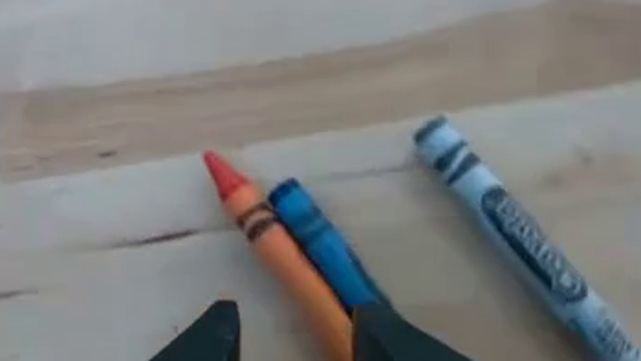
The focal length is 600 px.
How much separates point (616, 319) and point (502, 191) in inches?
1.37

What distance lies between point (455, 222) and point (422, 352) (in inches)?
2.30

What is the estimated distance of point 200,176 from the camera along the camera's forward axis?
0.463 feet

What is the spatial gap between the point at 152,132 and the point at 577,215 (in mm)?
99

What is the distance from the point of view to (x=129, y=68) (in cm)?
14.8

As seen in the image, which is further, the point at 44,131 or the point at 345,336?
the point at 44,131

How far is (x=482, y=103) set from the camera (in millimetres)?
143

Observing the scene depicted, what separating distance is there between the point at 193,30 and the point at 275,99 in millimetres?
29

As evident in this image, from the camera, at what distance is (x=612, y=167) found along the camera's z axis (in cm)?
13.8

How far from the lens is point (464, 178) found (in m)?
0.135

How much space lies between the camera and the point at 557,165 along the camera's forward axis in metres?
0.139

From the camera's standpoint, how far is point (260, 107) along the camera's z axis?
0.145 metres

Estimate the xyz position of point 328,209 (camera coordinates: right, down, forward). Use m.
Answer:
(0.002, 0.007, 0.138)

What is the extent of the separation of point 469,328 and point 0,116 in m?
0.126

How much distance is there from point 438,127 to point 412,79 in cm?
1.4

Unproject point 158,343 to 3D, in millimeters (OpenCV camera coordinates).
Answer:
(-38, 38, 133)

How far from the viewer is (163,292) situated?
13.5 cm

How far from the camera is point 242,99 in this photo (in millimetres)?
145

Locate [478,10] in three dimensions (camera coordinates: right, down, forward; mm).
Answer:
(36, -40, 148)
